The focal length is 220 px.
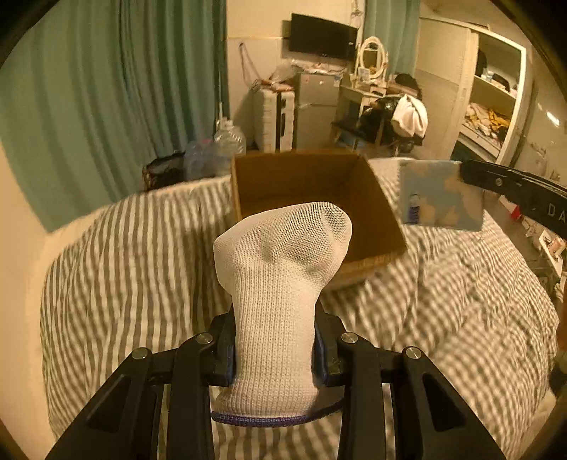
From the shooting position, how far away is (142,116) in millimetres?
1447

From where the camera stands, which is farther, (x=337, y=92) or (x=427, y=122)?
(x=337, y=92)

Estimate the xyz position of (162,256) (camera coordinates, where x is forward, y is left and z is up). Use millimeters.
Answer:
(296, 170, -22)

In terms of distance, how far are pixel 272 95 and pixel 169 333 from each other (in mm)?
1698

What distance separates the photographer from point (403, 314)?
28.7 centimetres

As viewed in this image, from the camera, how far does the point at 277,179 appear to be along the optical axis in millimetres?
340

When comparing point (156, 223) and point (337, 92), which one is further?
point (337, 92)

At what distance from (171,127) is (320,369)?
7.228ft

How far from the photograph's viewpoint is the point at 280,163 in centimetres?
31.1

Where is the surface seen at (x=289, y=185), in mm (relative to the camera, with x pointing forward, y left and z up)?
(360, -23, 97)

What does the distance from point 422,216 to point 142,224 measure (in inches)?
15.02

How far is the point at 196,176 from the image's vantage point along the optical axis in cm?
161.4

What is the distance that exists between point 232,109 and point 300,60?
0.83 m

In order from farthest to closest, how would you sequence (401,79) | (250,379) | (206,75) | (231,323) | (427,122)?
(401,79) > (206,75) > (427,122) > (231,323) > (250,379)

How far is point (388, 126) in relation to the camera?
3.713 ft

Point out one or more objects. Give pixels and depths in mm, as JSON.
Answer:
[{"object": "cardboard box", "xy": [369, 221], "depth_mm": 333}, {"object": "pack", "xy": [439, 194], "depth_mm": 121}, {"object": "white knit sock", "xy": [279, 289], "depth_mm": 86}]

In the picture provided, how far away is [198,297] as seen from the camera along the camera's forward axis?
0.983ft

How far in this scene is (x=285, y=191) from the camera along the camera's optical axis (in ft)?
1.22
